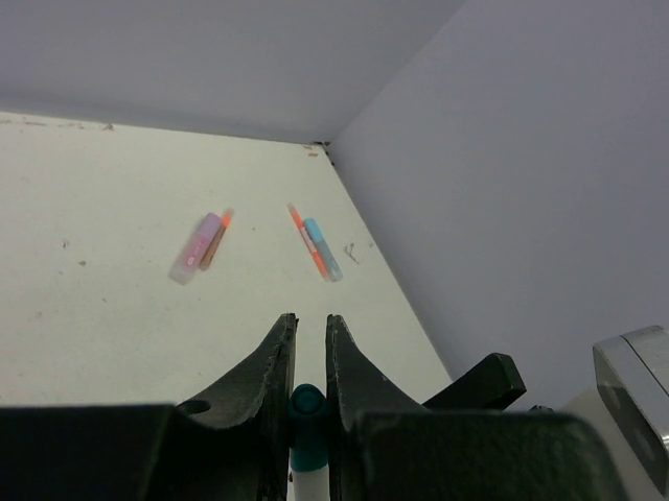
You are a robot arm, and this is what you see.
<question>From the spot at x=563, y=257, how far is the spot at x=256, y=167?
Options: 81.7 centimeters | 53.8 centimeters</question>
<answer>53.8 centimeters</answer>
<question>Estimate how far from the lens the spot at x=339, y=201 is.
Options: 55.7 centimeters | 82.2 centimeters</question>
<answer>82.2 centimeters</answer>
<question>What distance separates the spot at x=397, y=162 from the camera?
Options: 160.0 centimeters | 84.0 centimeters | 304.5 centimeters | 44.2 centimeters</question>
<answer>84.0 centimeters</answer>
